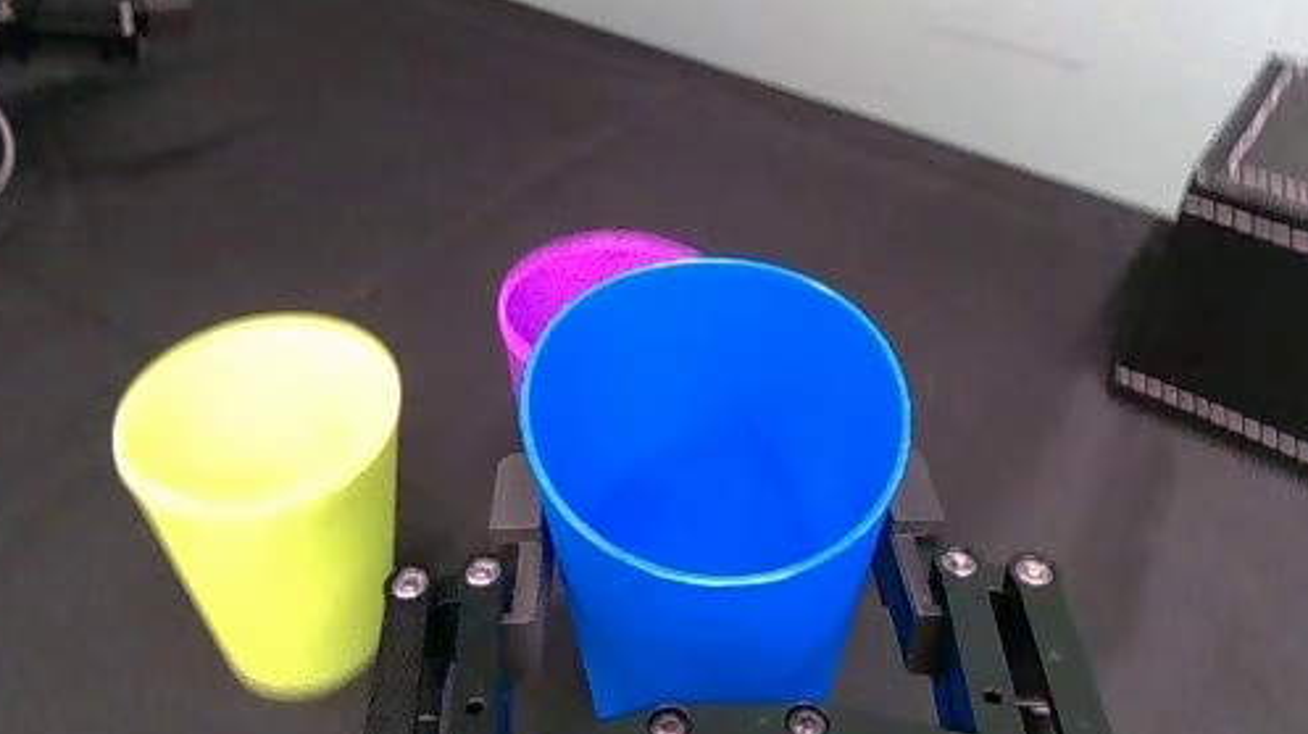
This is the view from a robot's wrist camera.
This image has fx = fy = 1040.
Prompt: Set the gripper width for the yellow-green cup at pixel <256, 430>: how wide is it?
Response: 5.5 cm

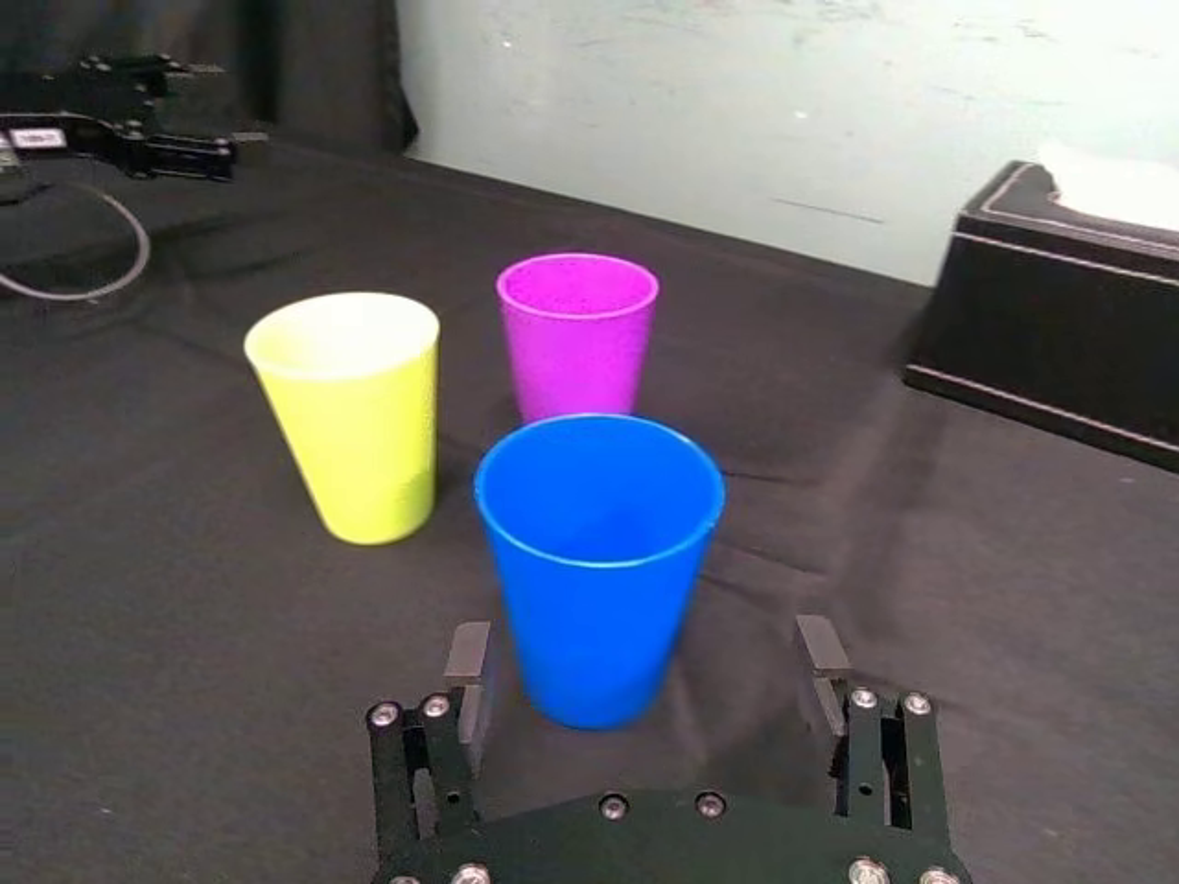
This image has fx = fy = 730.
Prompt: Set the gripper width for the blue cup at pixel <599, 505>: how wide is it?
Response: 5.3 cm

